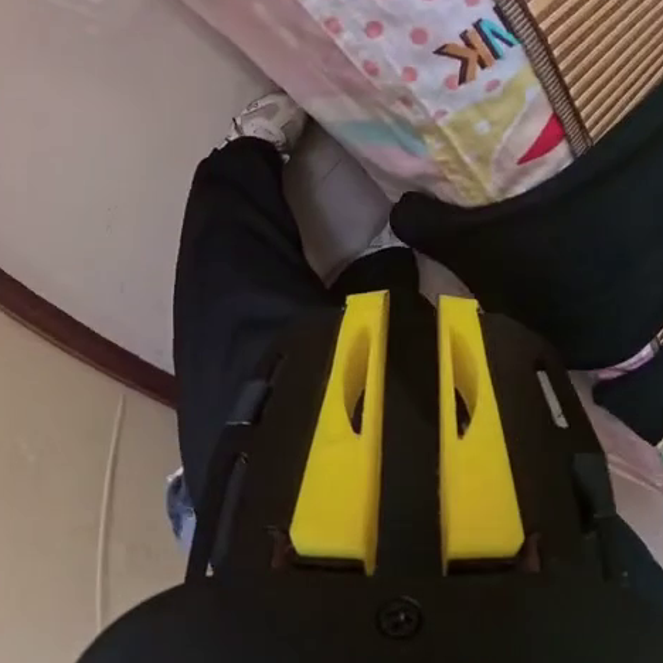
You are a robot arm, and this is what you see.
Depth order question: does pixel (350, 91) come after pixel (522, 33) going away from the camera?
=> yes
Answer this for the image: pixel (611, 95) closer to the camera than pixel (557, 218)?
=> yes
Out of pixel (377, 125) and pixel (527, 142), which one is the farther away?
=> pixel (377, 125)
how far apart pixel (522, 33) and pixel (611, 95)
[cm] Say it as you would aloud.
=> nine centimetres
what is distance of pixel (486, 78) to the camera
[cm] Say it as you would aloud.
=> nineteen centimetres
